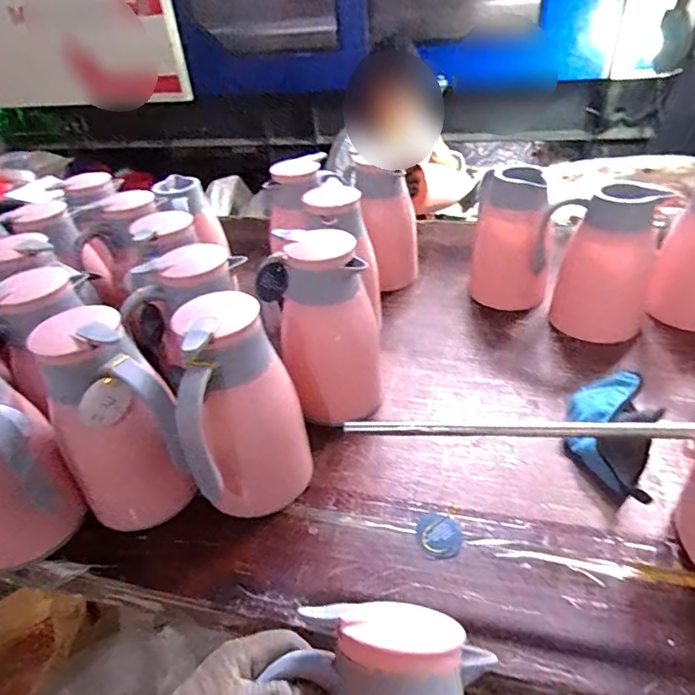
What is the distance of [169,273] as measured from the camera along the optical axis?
24.41 inches

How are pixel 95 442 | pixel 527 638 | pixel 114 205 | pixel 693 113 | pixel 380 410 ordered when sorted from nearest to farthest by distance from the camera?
pixel 527 638 → pixel 95 442 → pixel 380 410 → pixel 114 205 → pixel 693 113

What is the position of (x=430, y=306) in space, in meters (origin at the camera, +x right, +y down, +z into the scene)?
(0.156, -0.076, 0.949)

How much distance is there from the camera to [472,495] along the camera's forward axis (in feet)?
1.995

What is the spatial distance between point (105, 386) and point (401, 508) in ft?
1.173

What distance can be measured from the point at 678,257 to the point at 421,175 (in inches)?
35.73

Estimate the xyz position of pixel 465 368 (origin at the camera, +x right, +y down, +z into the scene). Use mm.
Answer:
(184, 34, 788)

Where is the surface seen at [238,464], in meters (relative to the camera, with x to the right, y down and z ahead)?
(-0.123, 0.133, 0.565)

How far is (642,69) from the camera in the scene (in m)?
1.811

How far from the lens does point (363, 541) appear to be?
569 mm

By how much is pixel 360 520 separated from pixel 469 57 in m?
2.137

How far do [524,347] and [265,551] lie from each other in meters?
0.524

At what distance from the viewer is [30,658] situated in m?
1.026

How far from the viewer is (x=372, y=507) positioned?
60.5 cm

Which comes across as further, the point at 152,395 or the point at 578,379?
the point at 578,379

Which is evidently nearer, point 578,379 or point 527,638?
point 527,638

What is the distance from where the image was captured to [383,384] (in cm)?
75.9

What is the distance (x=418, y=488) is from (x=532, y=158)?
247.6 cm

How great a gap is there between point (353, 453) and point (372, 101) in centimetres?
143.4

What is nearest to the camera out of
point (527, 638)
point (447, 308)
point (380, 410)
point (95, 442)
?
point (527, 638)

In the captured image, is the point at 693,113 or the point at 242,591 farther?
the point at 693,113

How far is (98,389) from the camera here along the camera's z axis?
49.0 centimetres

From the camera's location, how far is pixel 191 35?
220.1 centimetres
